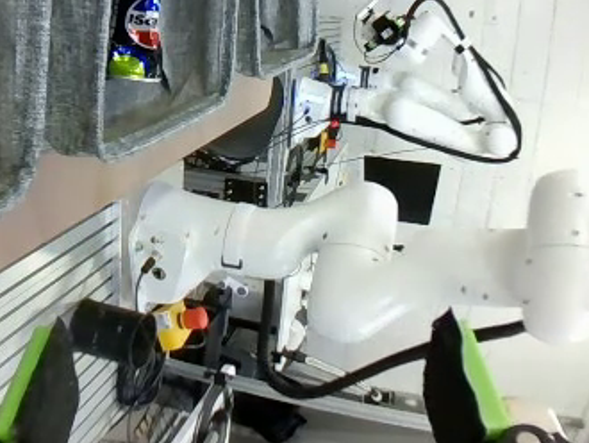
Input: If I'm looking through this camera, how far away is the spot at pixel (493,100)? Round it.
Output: Estimated at 1.98 metres.
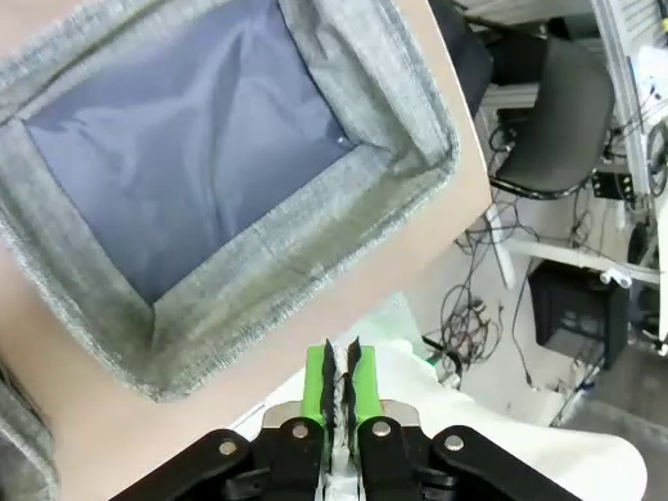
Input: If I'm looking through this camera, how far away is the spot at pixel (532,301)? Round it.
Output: Estimated at 2.16 metres.
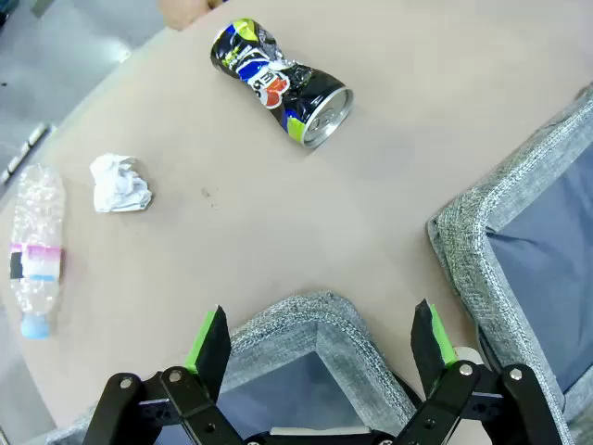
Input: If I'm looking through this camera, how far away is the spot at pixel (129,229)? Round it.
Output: Estimated at 0.27 metres.
